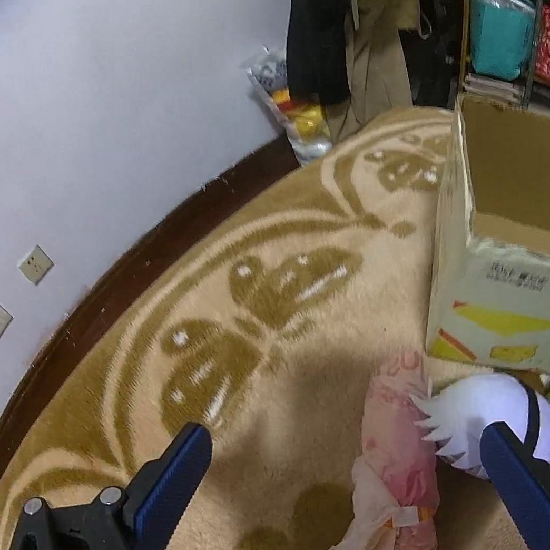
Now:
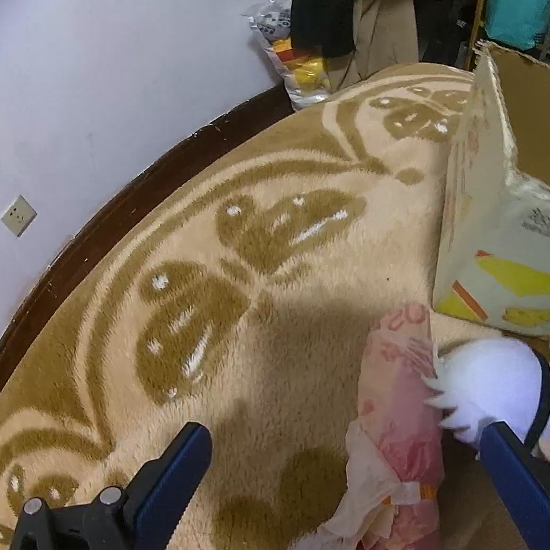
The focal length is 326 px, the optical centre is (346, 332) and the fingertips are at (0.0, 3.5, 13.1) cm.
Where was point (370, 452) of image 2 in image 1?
[373, 482]
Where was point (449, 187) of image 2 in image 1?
[437, 237]
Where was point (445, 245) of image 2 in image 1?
[434, 294]
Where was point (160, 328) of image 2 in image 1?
[182, 379]
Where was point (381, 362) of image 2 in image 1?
[381, 404]
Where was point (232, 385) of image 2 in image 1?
[248, 428]
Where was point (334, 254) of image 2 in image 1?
[335, 309]
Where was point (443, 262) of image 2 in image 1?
[433, 310]
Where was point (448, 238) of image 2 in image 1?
[435, 288]
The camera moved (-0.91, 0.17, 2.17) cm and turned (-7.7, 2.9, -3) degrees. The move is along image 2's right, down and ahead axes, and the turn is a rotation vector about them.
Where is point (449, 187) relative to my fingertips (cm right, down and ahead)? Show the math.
Same point in image 1: (437, 237)
Lens distortion: too large to triangulate
Estimated depth ≈ 18.8 cm
Right of the camera ≈ 6.7 cm
Down from the camera ≈ -9.3 cm
Offset = (right, down, depth) - fingertips = (6.7, -9.3, 18.8) - (0.0, 3.5, 13.1) = (6.7, -12.8, 5.7) cm
Would the fingertips close on that exact spot? no
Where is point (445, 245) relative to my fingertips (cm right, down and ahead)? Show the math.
Same point in image 1: (434, 294)
Lens distortion: too large to triangulate
Estimated depth ≈ 16.6 cm
Right of the camera ≈ 5.4 cm
Down from the camera ≈ -4.7 cm
Offset = (right, down, depth) - fingertips = (5.4, -4.7, 16.6) - (0.0, 3.5, 13.1) = (5.4, -8.2, 3.5) cm
Would the fingertips close on that exact spot? no
